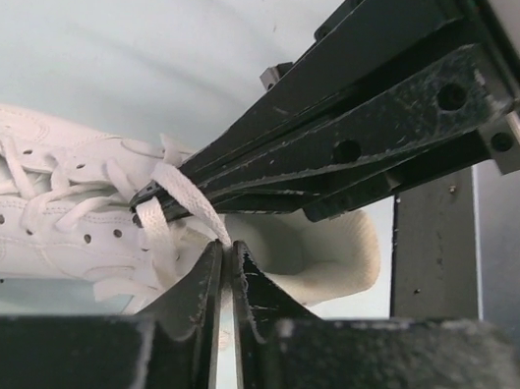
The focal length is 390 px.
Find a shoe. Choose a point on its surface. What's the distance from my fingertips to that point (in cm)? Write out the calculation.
Where the fingertips would meet: at (225, 252), depth ≈ 14.9 cm
Shoe: at (23, 193), depth ≈ 16.8 cm
Forward = object depth - fingertip depth = 16.8 - 14.9 = 1.9 cm
Right of the fingertips ≈ -9.0 cm
Down from the fingertips ≈ -2.4 cm
Distance = sqrt(forward^2 + right^2 + down^2) = sqrt(1.9^2 + (-9.0)^2 + (-2.4)^2) = 9.5 cm
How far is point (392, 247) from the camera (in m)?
0.372
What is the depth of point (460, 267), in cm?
40.0
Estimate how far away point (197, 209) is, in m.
0.135
